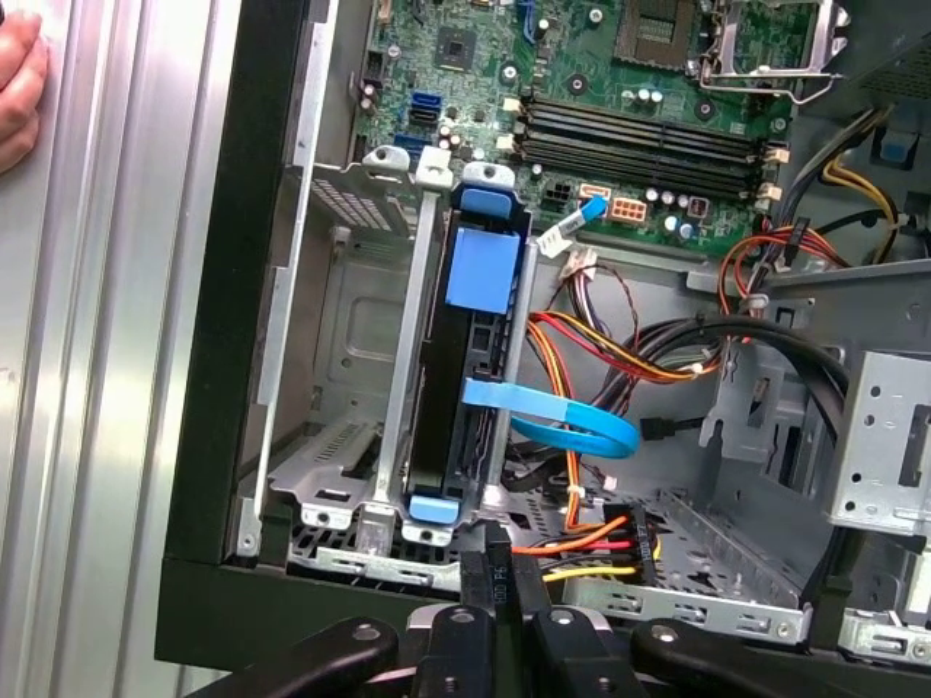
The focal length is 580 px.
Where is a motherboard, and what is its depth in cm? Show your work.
Pixel: (584, 95)
Edges: (363, 75), (786, 138)
Apparent span = sqrt((786 - 363)^2 + (138 - 75)^2) = 428 px
Actual span: about 24.3 cm
Distance = focal length * actual span / apparent span = 580 * 24.3 / 428 = 32.9 cm
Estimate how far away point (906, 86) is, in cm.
29.0
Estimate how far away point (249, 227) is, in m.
0.175
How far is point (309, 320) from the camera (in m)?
0.309
